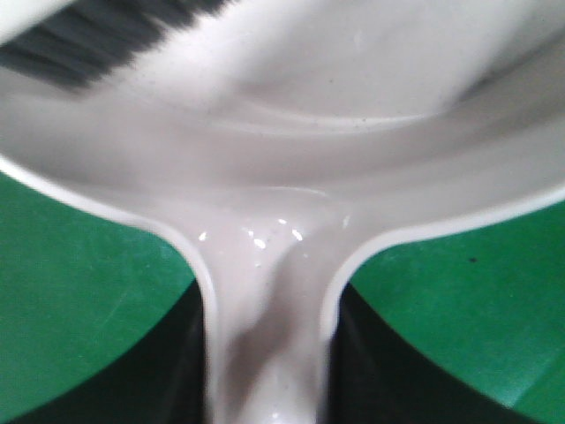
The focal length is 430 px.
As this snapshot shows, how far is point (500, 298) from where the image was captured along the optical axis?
0.607 feet

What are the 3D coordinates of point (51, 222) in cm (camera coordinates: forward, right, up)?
(19.2, -9.6, -1.3)

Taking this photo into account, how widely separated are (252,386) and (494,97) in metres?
0.129

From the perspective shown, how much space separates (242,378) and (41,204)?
148mm

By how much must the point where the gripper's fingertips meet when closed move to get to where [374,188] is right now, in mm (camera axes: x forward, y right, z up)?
(12, 31, 31)

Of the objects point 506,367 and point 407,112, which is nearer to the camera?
point 407,112

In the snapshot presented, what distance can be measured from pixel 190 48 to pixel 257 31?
2.4cm

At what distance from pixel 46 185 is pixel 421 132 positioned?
12.0 centimetres

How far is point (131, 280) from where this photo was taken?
0.652 ft

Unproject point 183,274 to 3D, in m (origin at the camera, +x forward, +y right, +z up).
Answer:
(0.190, -0.038, -0.036)

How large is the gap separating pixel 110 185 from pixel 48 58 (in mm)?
36

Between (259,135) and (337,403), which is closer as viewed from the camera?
(337,403)

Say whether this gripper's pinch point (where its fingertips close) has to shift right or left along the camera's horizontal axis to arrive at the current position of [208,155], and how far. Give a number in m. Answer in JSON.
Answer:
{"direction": "left", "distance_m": 0.022}

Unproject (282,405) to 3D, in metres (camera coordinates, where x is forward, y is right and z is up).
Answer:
(0.108, 0.003, -0.053)

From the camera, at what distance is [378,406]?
63 millimetres

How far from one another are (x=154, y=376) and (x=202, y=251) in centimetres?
4.0

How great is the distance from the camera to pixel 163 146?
0.151 meters

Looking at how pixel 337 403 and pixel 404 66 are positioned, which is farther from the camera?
pixel 404 66

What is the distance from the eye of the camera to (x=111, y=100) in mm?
156

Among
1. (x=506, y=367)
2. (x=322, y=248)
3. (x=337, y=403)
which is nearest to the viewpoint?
(x=337, y=403)

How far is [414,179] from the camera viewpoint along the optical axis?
0.130 metres

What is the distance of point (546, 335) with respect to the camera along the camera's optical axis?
7.42 inches

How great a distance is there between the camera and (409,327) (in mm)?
197

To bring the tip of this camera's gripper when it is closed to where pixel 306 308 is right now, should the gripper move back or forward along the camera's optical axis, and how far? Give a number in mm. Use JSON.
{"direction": "back", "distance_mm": 23}

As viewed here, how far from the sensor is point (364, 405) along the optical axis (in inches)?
2.50

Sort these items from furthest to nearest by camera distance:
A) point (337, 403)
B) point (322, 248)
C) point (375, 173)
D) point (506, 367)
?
1. point (506, 367)
2. point (375, 173)
3. point (322, 248)
4. point (337, 403)

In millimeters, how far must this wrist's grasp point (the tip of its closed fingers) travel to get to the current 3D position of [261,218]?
23
